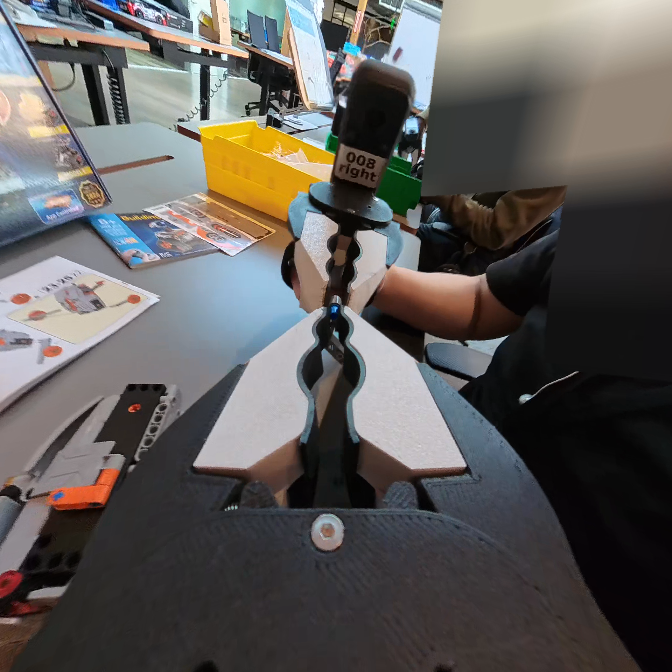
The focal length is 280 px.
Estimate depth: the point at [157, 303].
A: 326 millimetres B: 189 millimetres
A
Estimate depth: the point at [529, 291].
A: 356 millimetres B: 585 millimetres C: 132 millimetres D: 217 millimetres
A
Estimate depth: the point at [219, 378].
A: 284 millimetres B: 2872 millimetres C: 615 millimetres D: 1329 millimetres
A
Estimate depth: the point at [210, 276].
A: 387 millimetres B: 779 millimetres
A
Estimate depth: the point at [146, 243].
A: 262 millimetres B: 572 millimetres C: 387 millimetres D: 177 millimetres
C
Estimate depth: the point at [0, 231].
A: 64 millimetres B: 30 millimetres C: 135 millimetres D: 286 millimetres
D
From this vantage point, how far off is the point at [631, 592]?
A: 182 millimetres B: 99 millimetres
A
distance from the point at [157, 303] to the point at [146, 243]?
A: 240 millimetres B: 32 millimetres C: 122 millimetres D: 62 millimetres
C
